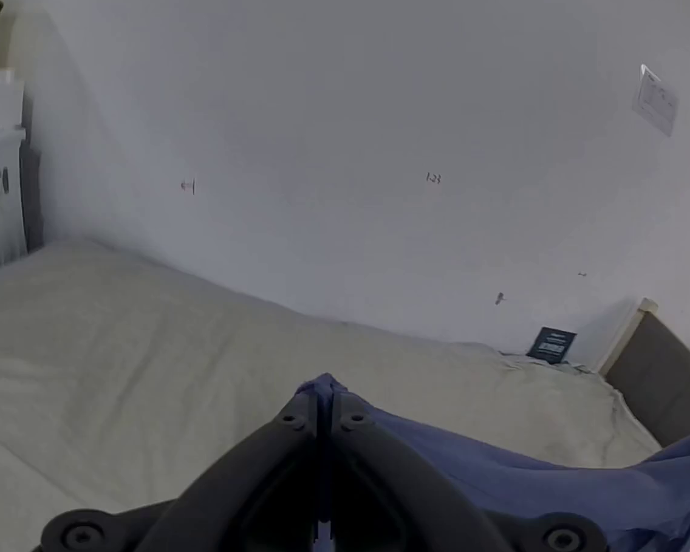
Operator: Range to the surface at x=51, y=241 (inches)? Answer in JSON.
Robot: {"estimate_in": 37.6}
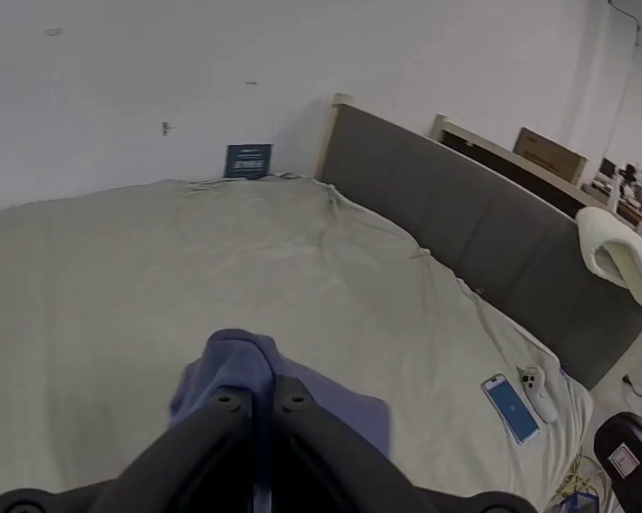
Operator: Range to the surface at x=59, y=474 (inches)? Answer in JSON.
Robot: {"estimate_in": 10.6}
